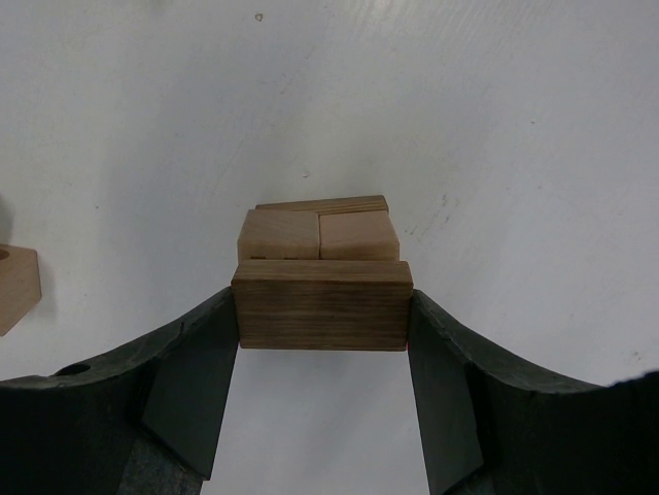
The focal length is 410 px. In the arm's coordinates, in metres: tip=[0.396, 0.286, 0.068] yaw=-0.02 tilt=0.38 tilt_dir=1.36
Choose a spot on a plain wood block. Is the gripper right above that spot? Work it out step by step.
Plain wood block: pixel (293, 304)
Where the gripper would land: (323, 295)
Offset right in the image ≈ -0.010 m
Offset up in the image ≈ 0.007 m (measured in the arm's xy plane; from this camera angle, the point appears below the landing spot)
Image right, in the arm's axes = (cos(yaw), sin(yaw)) = (cos(-0.02), sin(-0.02)) = (1.000, -0.020)
Image up, in the arm's axes = (-sin(yaw), cos(yaw)) = (0.020, 1.000)
Move = offset right · image right + offset up · image up = -0.010 · (1.000, -0.020) + 0.007 · (0.020, 1.000) = (-0.010, 0.007) m
New position = tip + move = (0.396, 0.286) + (-0.010, 0.007) = (0.386, 0.293) m
Distance to move = √((-0.010)² + 0.007²) = 0.012 m
Lined up (within 0.02 m)? 0.012 < 0.02, so yes
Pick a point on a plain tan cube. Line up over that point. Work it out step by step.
Plain tan cube: pixel (273, 234)
Where the gripper would land: (323, 295)
Offset right in the image ≈ -0.017 m
Offset up in the image ≈ 0.019 m
Image right, in the arm's axes = (cos(yaw), sin(yaw)) = (cos(-0.02), sin(-0.02)) = (1.000, -0.020)
Image up, in the arm's axes = (-sin(yaw), cos(yaw)) = (0.020, 1.000)
Move = offset right · image right + offset up · image up = -0.017 · (1.000, -0.020) + 0.019 · (0.020, 1.000) = (-0.017, 0.019) m
New position = tip + move = (0.396, 0.286) + (-0.017, 0.019) = (0.379, 0.305) m
Distance to move = √((-0.017)² + 0.019²) = 0.025 m
Lined up already (within 0.02 m)? 0.025 ≥ 0.02, so no
